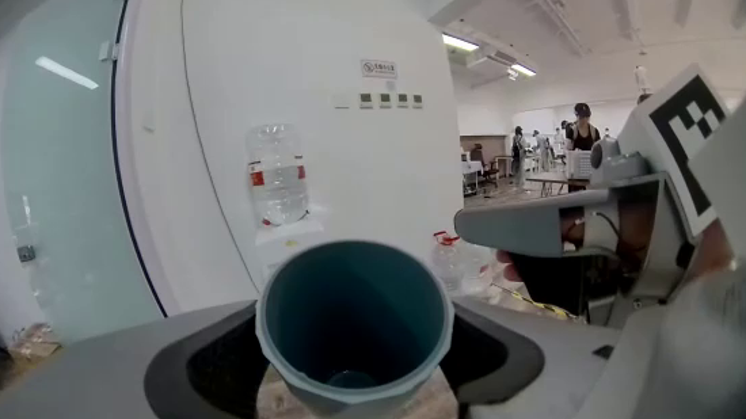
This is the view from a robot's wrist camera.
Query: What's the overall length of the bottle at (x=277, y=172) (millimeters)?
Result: 443
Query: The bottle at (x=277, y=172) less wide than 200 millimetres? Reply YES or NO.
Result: NO
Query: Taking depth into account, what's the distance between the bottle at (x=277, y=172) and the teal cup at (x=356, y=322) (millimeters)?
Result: 823
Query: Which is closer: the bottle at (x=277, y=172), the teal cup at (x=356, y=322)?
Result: teal cup
